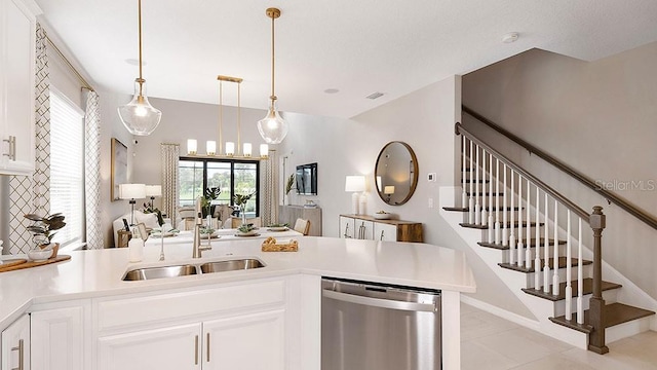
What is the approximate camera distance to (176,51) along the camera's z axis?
129 inches

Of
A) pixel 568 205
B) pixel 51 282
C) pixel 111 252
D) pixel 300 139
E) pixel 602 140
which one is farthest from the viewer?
pixel 300 139

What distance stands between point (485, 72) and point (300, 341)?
15.8 feet

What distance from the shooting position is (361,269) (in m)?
1.84

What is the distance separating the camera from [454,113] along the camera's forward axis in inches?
155

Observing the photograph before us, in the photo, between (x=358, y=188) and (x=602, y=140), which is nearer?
(x=602, y=140)

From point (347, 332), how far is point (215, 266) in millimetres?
943

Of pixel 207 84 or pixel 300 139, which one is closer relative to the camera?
pixel 207 84

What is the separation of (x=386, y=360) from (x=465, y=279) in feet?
1.92

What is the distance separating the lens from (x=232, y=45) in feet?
10.3

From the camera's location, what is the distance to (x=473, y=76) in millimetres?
5168

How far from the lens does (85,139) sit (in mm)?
3928

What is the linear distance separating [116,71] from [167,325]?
338 centimetres

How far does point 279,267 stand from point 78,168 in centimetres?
340

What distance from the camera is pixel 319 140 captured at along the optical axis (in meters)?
7.65

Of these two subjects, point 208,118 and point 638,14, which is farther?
point 208,118

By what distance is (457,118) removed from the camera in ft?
13.0

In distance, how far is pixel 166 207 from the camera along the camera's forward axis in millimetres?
8820

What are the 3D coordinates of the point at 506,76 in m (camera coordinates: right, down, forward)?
(2.52, -1.53, 4.68)

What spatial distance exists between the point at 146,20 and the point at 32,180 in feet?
4.91

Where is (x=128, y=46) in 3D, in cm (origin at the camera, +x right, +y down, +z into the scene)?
(-191, -132, 317)

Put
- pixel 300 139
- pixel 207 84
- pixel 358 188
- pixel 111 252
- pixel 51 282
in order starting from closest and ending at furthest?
pixel 51 282 < pixel 111 252 < pixel 207 84 < pixel 358 188 < pixel 300 139

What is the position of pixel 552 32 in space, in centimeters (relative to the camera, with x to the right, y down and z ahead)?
(194, -132, 286)
